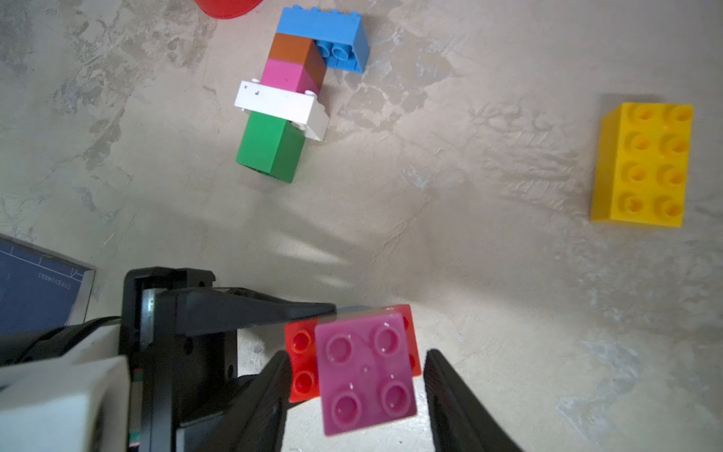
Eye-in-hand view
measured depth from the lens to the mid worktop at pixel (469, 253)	7.0 in
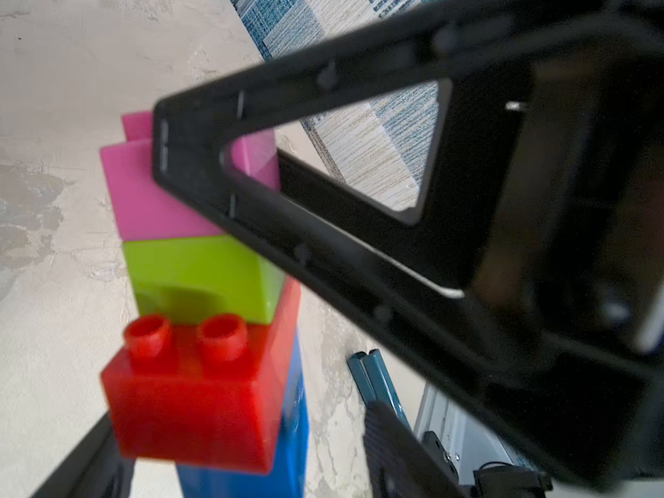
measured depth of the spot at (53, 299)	8.4 in
